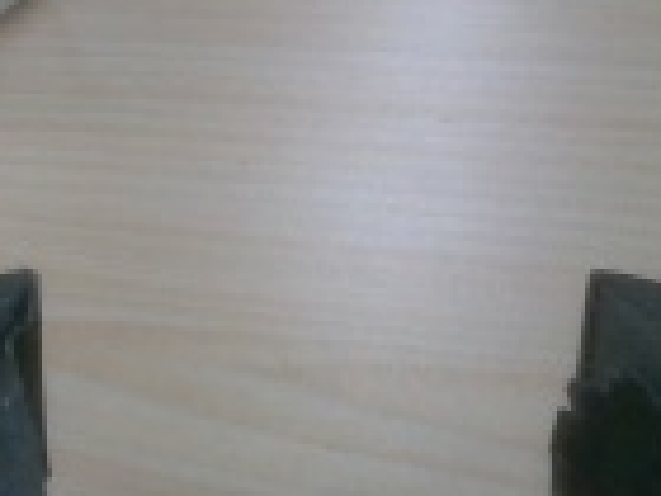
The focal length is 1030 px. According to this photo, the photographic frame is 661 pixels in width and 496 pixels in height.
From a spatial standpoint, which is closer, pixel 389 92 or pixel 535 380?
pixel 535 380

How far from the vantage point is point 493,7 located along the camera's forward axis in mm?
346

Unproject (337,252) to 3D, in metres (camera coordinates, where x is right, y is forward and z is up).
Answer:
(0.001, 0.230, -0.001)

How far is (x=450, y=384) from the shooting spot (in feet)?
0.64

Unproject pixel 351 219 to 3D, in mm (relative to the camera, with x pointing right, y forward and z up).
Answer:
(4, 240, 6)

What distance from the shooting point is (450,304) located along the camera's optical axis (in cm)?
21.6

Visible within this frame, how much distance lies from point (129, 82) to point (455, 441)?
166 mm

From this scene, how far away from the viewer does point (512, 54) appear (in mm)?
314

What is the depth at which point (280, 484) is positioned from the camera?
17.4cm

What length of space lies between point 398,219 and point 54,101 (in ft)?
0.38

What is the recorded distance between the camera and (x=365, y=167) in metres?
0.26

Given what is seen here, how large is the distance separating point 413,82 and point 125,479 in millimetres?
163

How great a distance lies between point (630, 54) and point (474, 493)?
7.16 inches

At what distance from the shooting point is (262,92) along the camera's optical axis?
0.970 feet

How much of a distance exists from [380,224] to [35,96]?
4.70 inches

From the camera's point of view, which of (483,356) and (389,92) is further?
(389,92)

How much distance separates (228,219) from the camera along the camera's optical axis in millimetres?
240

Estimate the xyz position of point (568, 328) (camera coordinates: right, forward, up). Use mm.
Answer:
(47, 210, -16)

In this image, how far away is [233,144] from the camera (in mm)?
270

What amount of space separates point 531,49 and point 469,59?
0.02 m
